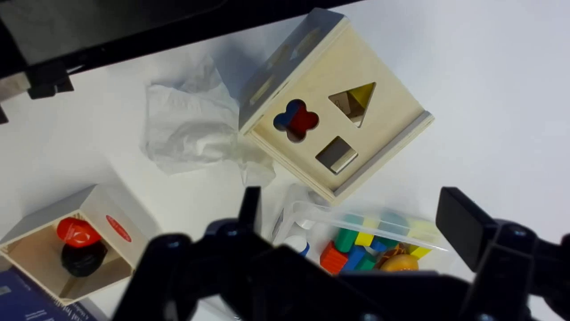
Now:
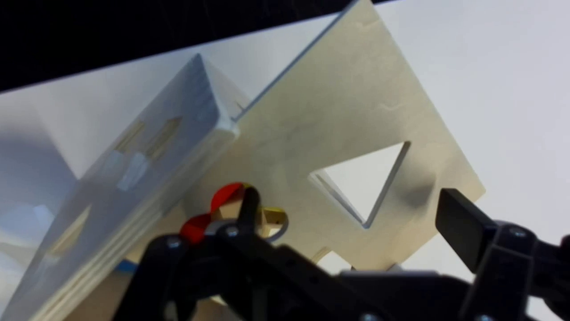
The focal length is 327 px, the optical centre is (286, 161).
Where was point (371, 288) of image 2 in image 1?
on the gripper
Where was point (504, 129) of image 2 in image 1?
[552, 64]
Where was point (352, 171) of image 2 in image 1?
[432, 87]
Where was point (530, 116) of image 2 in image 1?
out of view
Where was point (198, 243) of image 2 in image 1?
on the gripper
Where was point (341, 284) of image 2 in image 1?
on the gripper
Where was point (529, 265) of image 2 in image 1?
on the gripper
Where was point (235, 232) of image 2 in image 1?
on the gripper
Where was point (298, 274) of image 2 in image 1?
on the gripper
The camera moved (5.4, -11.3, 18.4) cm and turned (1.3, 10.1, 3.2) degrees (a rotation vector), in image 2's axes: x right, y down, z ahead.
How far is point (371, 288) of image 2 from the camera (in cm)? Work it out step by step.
Match in image 1: it moves with the camera, so can't triangulate
Estimated depth ≈ 9.1 cm
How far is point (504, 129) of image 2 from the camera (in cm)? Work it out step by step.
Match in image 1: (552, 64)
Lens distortion: small
Without the rotation = (552, 64) rotated by (-1.3, -10.1, -3.2) degrees = (462, 71)
Shift in y = 71 - 129 = -58 px
Pixels from centre = 71 - 161 = -90 px
Depth = (focal length * move down - pixels from centre * move ahead) / shift = (327 * (-11.3) - (-90) * 18.4) / (-58) = (-3695.1 - (-1656)) / (-58) = -2039.1 / (-58) = 35.2 cm
